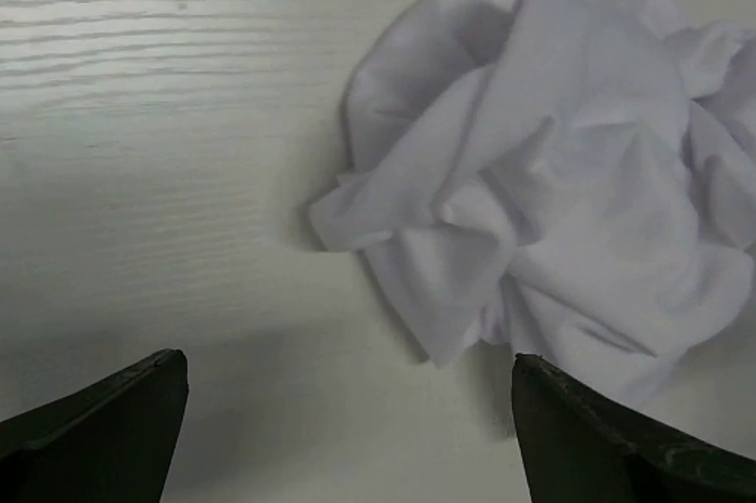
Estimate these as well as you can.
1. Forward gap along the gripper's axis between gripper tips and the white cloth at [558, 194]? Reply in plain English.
5.9 centimetres forward.
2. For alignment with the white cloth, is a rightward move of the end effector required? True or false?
True.
